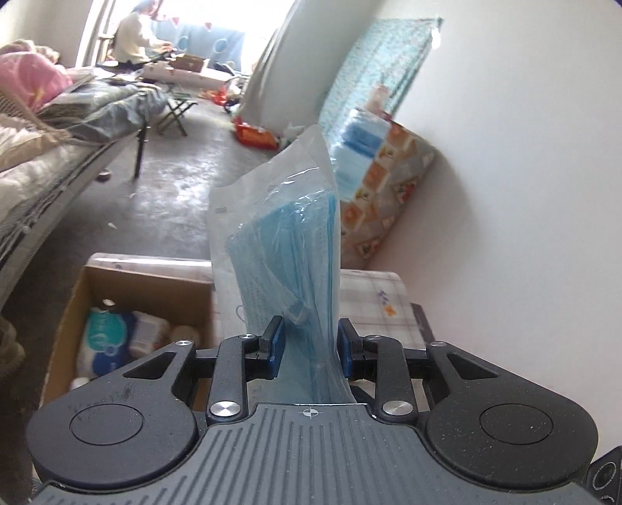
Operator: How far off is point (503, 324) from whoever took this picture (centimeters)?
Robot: about 65.0cm
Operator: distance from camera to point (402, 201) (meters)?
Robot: about 1.052m
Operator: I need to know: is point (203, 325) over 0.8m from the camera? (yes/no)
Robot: no
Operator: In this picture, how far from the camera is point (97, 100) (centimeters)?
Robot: about 64.2cm
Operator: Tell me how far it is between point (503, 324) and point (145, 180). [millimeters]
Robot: about 1732mm
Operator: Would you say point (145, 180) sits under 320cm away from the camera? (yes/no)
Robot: yes
